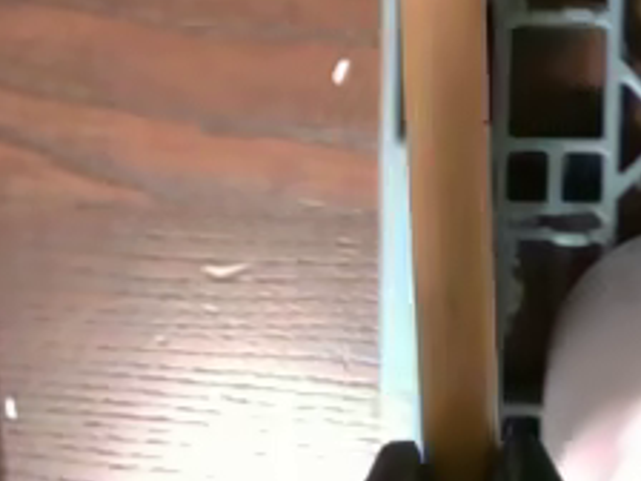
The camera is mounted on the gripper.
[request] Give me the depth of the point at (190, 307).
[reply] About 0.270 meters
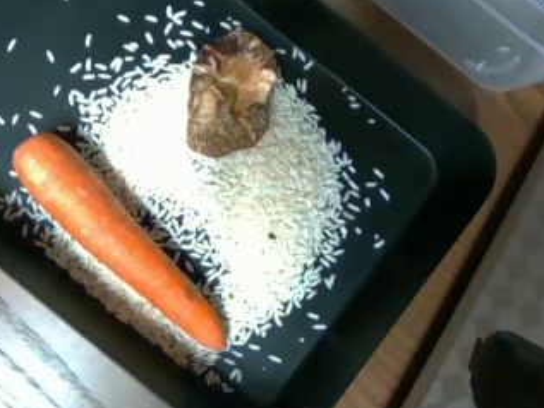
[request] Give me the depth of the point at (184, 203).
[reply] About 0.281 meters
